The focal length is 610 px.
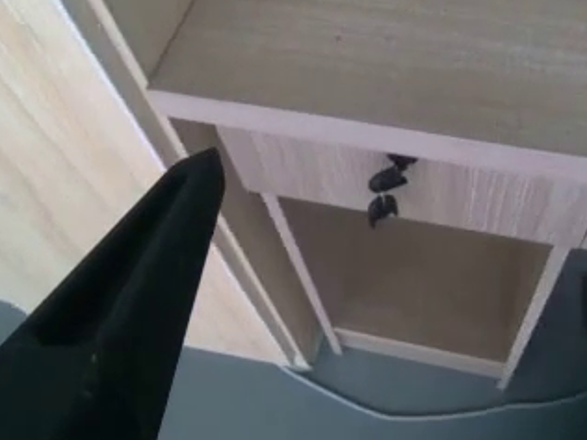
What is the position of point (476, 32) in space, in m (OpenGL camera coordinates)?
(0.121, 0.124, -0.383)

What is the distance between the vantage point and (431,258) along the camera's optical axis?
896 millimetres

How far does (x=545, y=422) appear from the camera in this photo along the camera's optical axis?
859mm

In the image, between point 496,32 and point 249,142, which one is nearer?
point 496,32

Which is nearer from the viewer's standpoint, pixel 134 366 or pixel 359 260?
pixel 134 366

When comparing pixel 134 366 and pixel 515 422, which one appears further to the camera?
pixel 515 422

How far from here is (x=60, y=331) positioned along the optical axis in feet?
0.302

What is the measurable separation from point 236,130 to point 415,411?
625 millimetres

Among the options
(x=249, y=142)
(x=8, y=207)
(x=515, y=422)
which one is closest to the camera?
(x=249, y=142)

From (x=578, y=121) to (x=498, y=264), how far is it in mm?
568

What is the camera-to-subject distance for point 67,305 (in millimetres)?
94

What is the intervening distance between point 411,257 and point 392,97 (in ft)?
1.857

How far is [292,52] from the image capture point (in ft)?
1.307

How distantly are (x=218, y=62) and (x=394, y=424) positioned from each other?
2.210 ft

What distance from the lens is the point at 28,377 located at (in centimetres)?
8.3

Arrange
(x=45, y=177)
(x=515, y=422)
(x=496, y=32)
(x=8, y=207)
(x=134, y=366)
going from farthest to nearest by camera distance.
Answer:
1. (x=515, y=422)
2. (x=8, y=207)
3. (x=45, y=177)
4. (x=496, y=32)
5. (x=134, y=366)

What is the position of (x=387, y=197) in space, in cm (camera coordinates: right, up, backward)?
(6.6, 1.5, -41.6)

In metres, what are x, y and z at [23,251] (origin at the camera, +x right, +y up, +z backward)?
(-0.291, -0.034, -0.724)

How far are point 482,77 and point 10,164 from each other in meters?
0.380

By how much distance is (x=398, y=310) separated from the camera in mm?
871

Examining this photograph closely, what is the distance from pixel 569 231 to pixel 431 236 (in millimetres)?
487

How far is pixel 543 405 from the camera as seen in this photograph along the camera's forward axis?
869 mm

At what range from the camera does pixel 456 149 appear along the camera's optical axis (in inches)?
13.88
